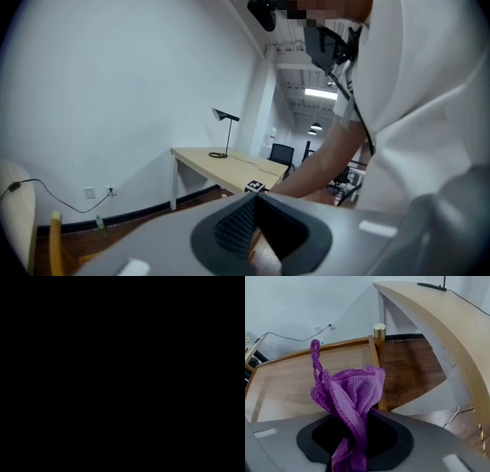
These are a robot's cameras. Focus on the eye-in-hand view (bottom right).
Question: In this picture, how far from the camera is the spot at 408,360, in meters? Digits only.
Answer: 0.903

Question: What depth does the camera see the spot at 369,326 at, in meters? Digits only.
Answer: 0.860

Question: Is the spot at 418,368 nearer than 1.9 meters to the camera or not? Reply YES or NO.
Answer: YES

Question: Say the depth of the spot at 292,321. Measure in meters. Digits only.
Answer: 0.663

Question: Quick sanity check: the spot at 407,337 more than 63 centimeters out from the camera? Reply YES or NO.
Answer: YES

